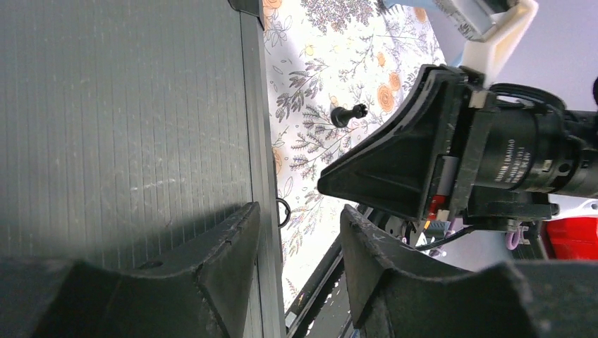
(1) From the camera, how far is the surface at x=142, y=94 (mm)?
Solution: 123 mm
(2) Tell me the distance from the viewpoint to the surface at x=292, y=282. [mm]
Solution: 286 mm
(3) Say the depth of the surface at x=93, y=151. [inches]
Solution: 4.3 in
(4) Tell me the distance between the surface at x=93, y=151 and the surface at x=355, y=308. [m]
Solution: 0.110 m
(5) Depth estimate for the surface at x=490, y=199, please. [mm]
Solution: 323 mm
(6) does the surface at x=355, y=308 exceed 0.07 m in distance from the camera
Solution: yes
